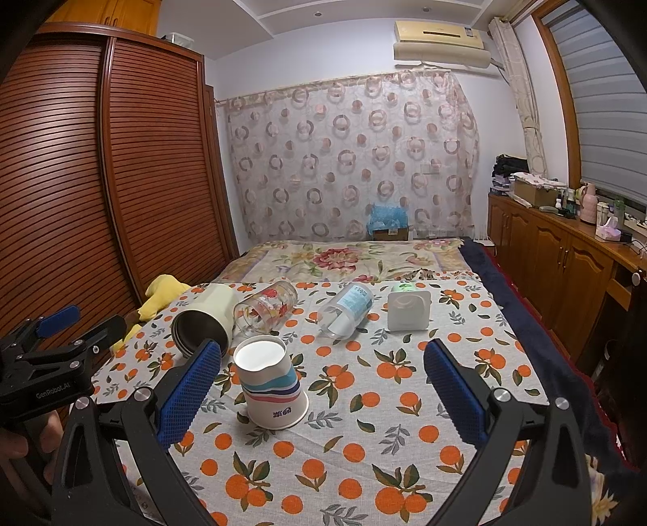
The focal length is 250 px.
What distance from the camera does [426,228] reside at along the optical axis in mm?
2066

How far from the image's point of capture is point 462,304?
0.382 metres

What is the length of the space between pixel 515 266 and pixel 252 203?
2.402m

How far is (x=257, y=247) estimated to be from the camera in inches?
62.73

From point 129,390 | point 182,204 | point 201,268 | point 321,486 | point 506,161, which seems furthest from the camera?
point 506,161

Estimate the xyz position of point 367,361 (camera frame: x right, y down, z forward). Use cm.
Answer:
(5.9, 11.3, 30.4)

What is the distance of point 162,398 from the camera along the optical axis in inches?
2.55

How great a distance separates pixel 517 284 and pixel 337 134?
6.248 feet

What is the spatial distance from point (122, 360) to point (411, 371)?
479 millimetres

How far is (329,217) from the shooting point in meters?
2.247

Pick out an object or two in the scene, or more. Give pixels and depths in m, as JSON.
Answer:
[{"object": "paper cup", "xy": [270, 384], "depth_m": 0.206}]

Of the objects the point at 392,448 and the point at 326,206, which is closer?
the point at 392,448

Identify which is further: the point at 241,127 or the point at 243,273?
the point at 241,127

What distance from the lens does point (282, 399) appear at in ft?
0.703

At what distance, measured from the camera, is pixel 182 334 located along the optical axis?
325 mm

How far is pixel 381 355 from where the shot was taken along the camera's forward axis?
0.309 meters

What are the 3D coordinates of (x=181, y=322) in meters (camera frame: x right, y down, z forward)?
(-0.205, 0.072, 0.316)

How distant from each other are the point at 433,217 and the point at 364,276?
4.205ft
